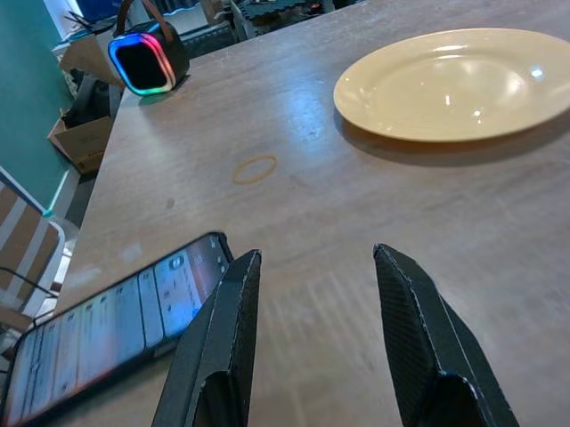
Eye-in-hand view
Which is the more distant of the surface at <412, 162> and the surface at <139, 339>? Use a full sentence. Measured from the camera, the farther of the surface at <412, 162> and the surface at <139, 339> is the surface at <412, 162>.
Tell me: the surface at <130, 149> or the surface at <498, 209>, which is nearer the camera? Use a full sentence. Of the two, the surface at <130, 149> and the surface at <498, 209>, the one nearest the camera is the surface at <498, 209>.
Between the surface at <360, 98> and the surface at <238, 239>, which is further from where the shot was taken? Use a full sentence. In terms of distance to the camera, between the surface at <238, 239> and the surface at <360, 98> the larger belongs to the surface at <360, 98>.
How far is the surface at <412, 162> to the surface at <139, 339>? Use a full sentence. The surface at <412, 162> and the surface at <139, 339> are 22.2 cm apart.
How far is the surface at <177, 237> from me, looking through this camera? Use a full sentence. Measured from the camera, the surface at <177, 237> is 28.8 cm away.
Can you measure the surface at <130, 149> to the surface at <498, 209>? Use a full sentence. Taking depth into account, the surface at <130, 149> and the surface at <498, 209> are 38.8 cm apart.
